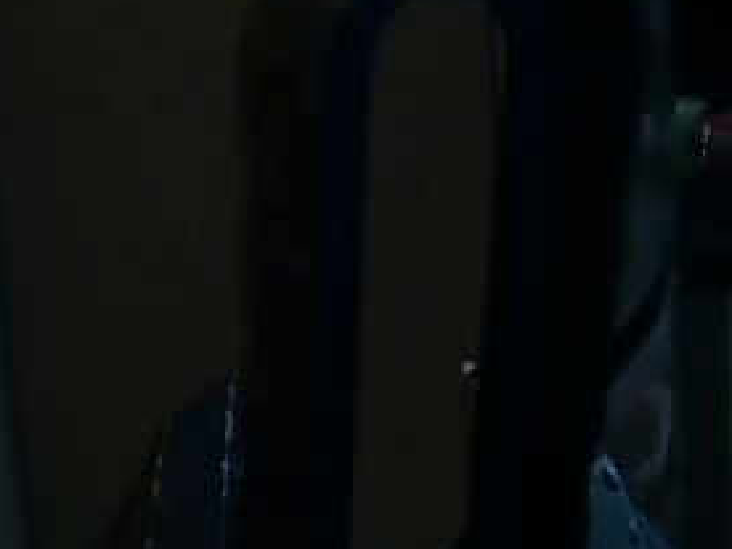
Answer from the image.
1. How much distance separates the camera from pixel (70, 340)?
roughly 33 in
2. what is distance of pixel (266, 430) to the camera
roughly 3 in
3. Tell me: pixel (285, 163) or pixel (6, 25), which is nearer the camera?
pixel (285, 163)
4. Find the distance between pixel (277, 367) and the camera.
roughly 3 in
